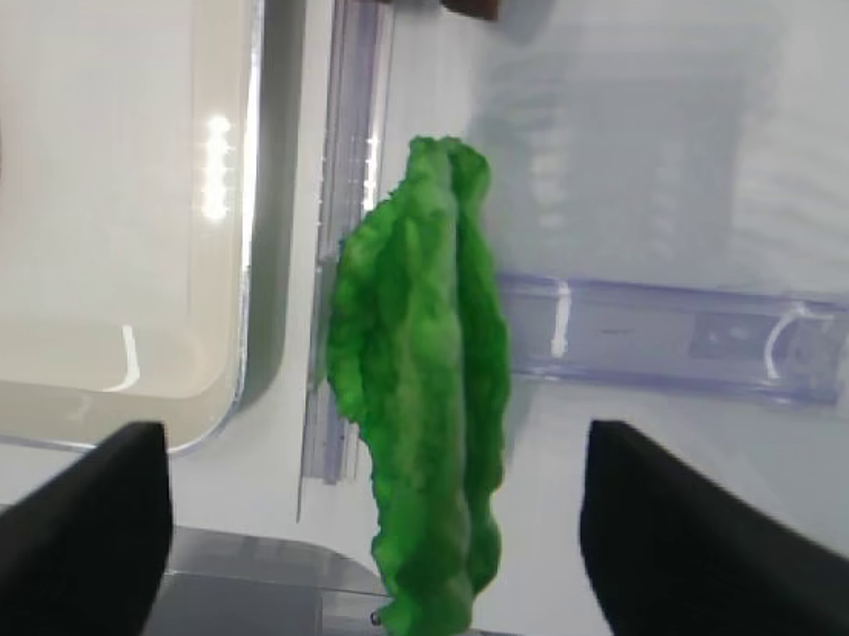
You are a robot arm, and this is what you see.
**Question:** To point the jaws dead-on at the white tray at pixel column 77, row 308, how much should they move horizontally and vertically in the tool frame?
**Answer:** Go 9.8 cm to the left and 2.1 cm down.

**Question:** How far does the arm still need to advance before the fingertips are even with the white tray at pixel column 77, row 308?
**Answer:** Still 12.8 cm.

